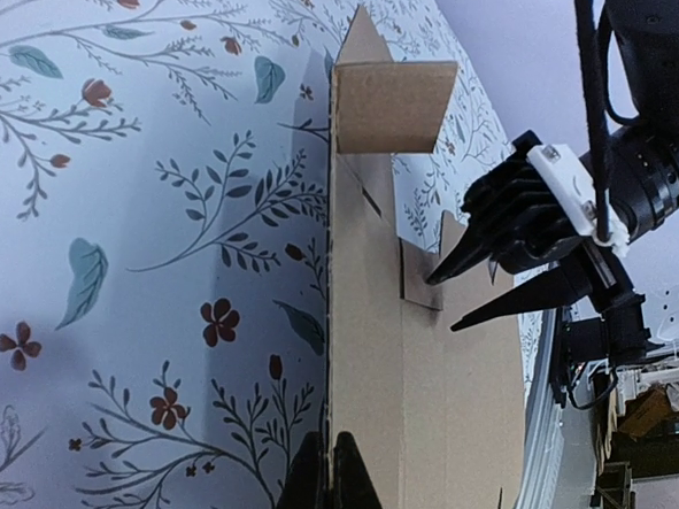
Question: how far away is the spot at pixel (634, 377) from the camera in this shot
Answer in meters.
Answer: 1.066

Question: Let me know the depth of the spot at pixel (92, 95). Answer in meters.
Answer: 0.110

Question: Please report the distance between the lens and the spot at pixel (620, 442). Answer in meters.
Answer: 3.300

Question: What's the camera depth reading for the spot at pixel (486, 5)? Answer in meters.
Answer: 0.493

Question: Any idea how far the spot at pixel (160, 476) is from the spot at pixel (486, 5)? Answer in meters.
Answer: 0.664

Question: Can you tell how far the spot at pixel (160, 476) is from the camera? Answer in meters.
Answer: 0.100

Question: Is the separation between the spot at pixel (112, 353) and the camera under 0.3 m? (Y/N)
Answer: Y

